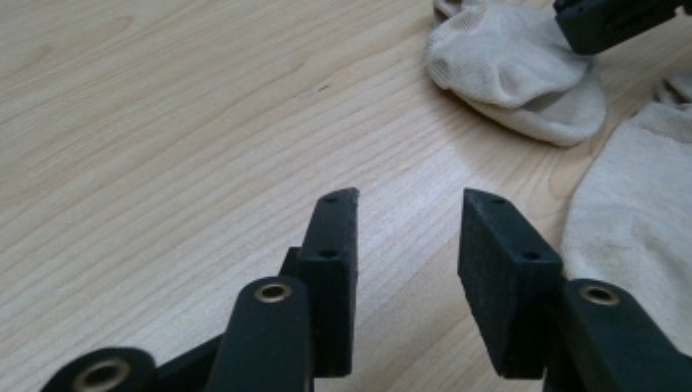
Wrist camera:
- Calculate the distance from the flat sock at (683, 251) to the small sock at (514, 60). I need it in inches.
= 3.8
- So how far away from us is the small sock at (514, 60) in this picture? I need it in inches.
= 7.1
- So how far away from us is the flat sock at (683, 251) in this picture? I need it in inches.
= 5.8
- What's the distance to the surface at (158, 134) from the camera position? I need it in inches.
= 7.6
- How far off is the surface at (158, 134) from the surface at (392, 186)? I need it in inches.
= 4.1
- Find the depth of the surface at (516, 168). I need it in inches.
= 6.9
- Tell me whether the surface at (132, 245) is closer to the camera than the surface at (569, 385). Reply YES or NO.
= NO.
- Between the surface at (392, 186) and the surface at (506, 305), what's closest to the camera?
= surface at (506, 305)
